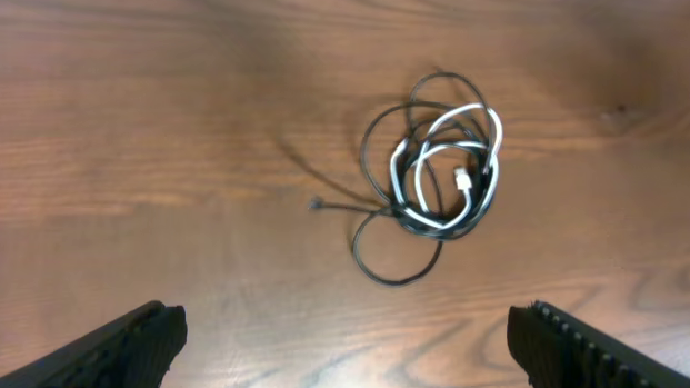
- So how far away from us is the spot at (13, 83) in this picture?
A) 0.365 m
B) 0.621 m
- A
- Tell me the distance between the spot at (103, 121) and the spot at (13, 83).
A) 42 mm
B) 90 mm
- B
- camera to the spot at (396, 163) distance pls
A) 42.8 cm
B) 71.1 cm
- A
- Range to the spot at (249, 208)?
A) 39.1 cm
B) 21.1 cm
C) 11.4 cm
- A
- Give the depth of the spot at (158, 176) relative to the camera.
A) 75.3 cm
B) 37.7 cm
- B
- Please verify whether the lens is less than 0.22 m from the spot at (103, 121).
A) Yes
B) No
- B
